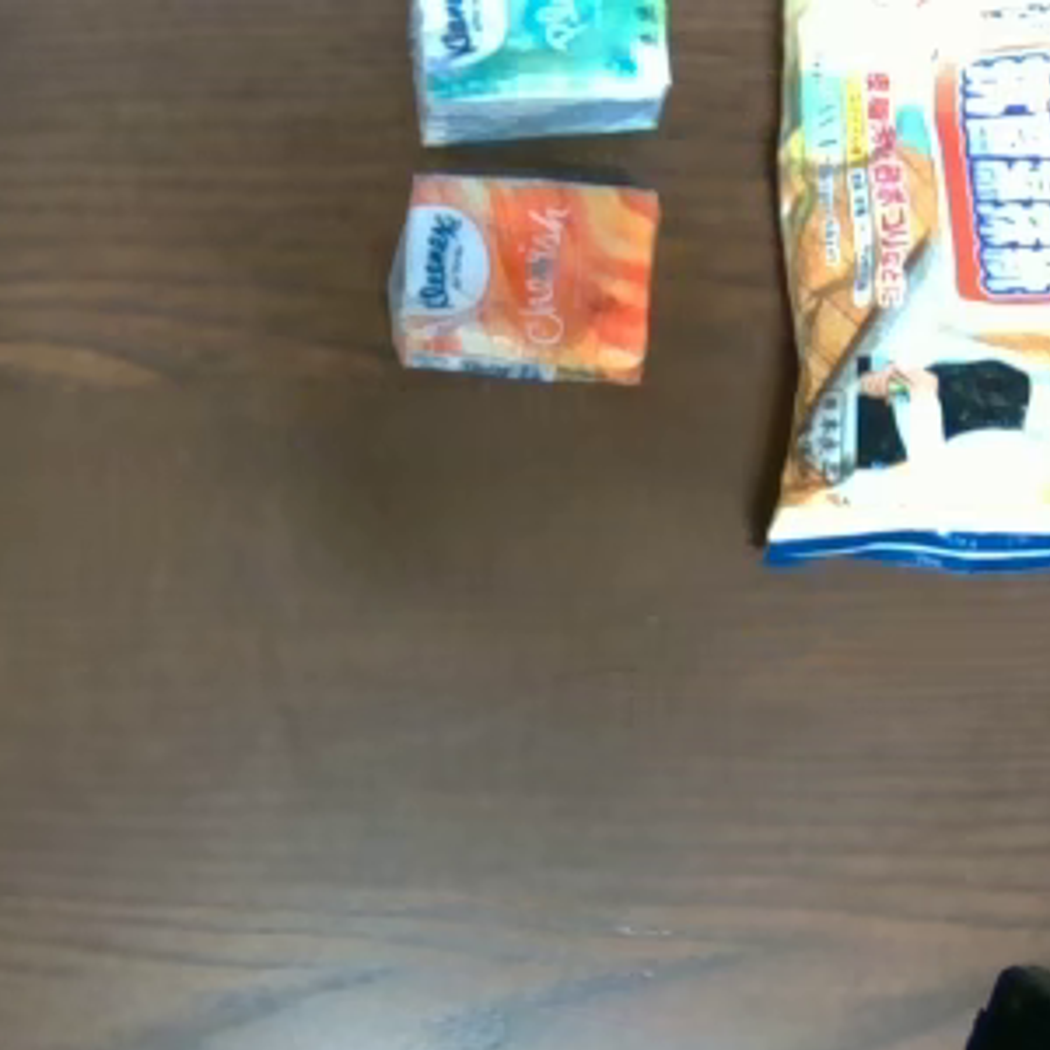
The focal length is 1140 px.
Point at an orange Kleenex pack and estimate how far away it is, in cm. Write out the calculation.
Position in the image: (526, 250)
Opposite edges: (394, 269), (649, 289)
Span in pixels = √((649 − 394)² + (289 − 269)²) = 256 px
Real span ≈ 7.3 cm
Depth = focal length × real span ÷ span in pixels = 1140 × 7.3 ÷ 256 = 32.5 cm
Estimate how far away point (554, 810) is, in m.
0.334
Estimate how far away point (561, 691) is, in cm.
33.7
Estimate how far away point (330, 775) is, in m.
0.338
